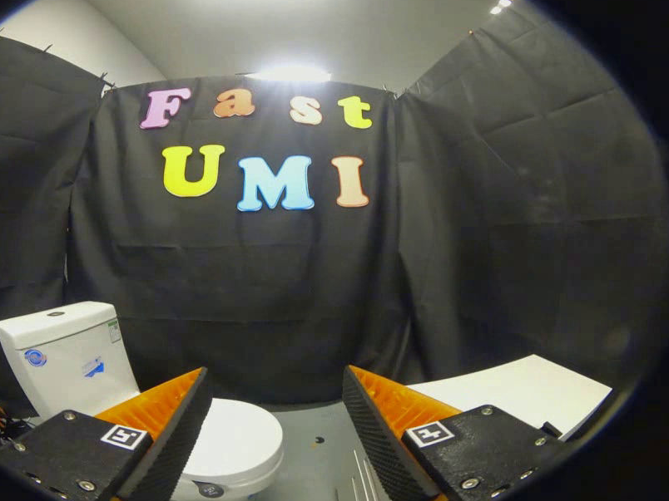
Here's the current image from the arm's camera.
For this image, determine the depth of the spot at (332, 140).
1: 71.9 centimeters
2: 135.3 centimeters
3: 254.8 centimeters
2
What's the distance to the spot at (181, 129) from the camera position?
1: 118.5 centimeters
2: 391.9 centimeters
3: 215.5 centimeters
4: 712.7 centimeters
1
depth of the spot at (324, 153)
1: 77.5 centimeters
2: 45.2 centimeters
3: 133.1 centimeters
3
The spot at (281, 252) vs the spot at (435, 389): is the first one nearer the camera?
1: Yes
2: No
2
So how far is the spot at (467, 208) from the spot at (281, 252)?
1: 47.4 centimeters
2: 27.4 centimeters
3: 81.7 centimeters
4: 141.1 centimeters
3
How far does the spot at (178, 364) lie from the point of view of this shot?
1: 101.5 centimeters
2: 57.5 centimeters
1
distance camera the spot at (467, 208)
1: 95.2 centimeters
2: 53.0 centimeters
3: 29.5 centimeters
1
